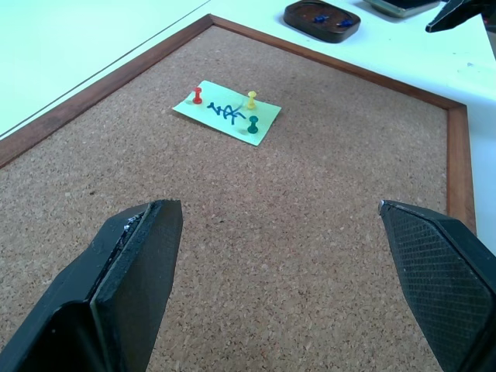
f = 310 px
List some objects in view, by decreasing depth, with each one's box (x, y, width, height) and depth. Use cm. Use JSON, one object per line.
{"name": "blue push pin", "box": [313, 15, 16, 8], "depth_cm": 38.2}
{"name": "dark wooden tray", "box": [284, 0, 76, 43], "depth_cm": 37.9}
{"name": "green paper note", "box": [174, 81, 107, 65], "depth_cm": 24.7}
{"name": "green push pin", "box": [247, 115, 11, 19], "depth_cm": 22.5}
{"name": "cork board", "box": [0, 26, 460, 345], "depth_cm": 16.9}

